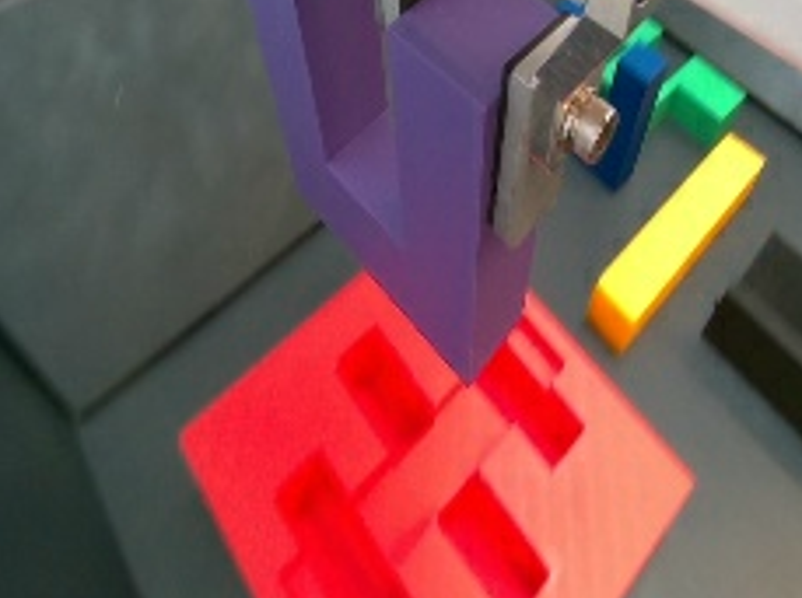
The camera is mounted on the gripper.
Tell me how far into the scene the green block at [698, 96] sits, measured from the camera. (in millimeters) 536 mm
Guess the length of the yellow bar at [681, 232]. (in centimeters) 20.1 cm
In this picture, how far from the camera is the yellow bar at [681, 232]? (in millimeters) 447 mm
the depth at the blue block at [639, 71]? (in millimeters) 441 mm
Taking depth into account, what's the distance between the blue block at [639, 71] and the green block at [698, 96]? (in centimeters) 13.4 cm
